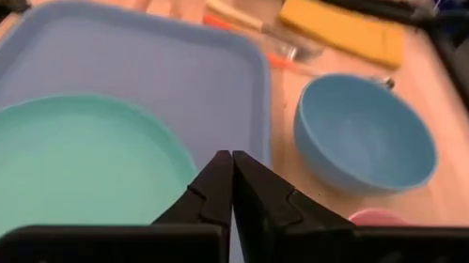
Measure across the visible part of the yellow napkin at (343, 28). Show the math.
Actual size ≈ 23.8 cm
Edges: (282, 8), (403, 48)
Size in the image = √((403 − 282)² + (48 − 8)²) = 127 px
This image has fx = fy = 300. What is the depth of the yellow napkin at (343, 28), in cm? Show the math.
Depth = focal length × actual size ÷ size in the image = 300 × 23.8 ÷ 127 = 56.2 cm
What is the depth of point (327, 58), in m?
0.51
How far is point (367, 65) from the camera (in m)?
0.52
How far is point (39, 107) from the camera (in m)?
0.31
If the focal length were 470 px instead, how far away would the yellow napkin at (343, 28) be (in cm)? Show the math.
Depth = focal length × actual size ÷ size in the image = 470 × 23.8 ÷ 127 = 88.1 cm
